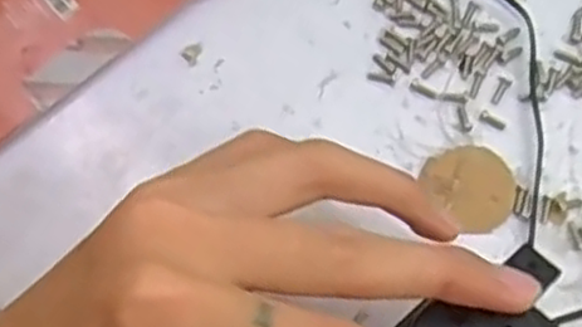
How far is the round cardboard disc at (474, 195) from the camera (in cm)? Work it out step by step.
Edges: (437, 153), (499, 226)
Actual span ≈ 3.1 cm
Span in pixels = sqrt((499 - 437)^2 + (226 - 153)^2) = 96 px
Focal length ≈ 840 px
Distance from the camera = focal length * actual span / span in pixels = 840 * 3.1 / 96 = 27.1 cm
